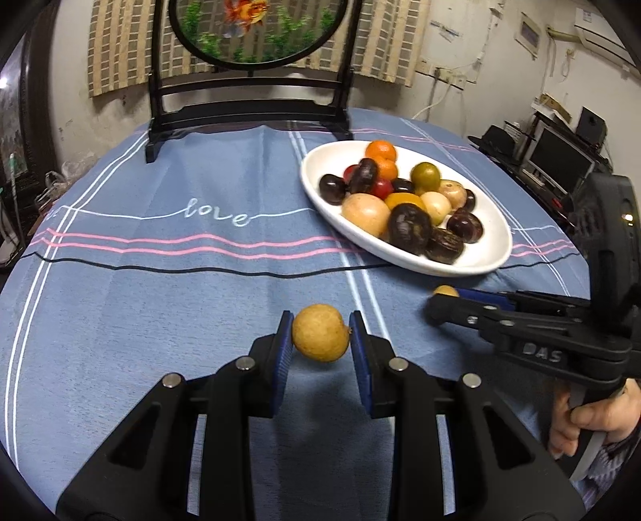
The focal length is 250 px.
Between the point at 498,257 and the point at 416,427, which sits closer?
the point at 416,427

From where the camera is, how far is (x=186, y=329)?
138mm

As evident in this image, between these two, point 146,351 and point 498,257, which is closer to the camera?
point 146,351

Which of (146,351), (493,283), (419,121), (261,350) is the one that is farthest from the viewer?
(419,121)

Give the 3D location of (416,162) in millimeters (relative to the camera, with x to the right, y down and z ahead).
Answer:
(150, -142, 343)

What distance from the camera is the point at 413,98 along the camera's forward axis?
990mm

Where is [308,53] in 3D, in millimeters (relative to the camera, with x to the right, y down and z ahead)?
(-21, -350, 324)

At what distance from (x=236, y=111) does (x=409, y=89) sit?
1.000 m

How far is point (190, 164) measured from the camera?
0.942 feet

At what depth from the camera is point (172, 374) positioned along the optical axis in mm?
68

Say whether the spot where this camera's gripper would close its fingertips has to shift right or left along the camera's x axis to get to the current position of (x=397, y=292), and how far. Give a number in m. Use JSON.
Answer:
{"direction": "right", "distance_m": 0.063}

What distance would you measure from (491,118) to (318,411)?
1.707 meters

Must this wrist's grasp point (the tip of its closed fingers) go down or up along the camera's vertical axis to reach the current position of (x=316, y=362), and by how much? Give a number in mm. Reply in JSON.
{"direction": "down", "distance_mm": 32}

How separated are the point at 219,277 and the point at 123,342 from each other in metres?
0.089

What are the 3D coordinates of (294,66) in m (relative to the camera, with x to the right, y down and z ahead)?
(-0.107, -0.785, 0.807)

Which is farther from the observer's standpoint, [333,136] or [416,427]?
[333,136]

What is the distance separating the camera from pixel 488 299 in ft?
0.501

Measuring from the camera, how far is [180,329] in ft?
0.449

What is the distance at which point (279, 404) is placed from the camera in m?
0.074

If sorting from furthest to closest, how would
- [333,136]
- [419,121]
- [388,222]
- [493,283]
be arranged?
1. [419,121]
2. [333,136]
3. [493,283]
4. [388,222]

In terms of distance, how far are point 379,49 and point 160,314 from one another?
3.461ft

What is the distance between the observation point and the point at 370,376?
0.077m

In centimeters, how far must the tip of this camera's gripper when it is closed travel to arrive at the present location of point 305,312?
1.8

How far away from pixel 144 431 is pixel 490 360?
219 mm

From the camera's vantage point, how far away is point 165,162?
29.2 centimetres

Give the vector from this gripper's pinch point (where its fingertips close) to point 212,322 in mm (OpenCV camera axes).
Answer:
(-70, 10, 15)

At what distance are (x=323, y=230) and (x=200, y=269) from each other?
112mm
